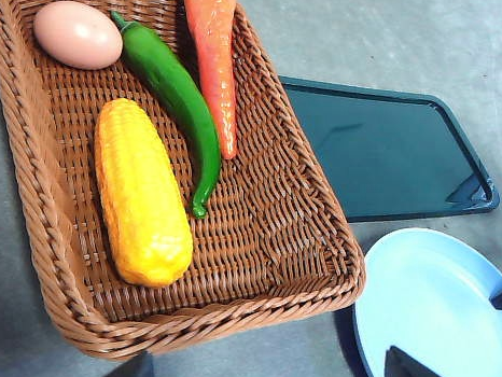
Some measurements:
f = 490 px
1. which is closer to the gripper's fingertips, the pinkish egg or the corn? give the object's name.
The corn.
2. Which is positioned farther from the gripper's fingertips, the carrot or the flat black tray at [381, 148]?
The flat black tray.
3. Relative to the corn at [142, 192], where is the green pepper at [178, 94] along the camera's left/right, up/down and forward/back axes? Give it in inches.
0.2 in to the right, 3.4 in up and 3.6 in forward.
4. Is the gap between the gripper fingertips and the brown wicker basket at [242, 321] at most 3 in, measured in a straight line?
No.
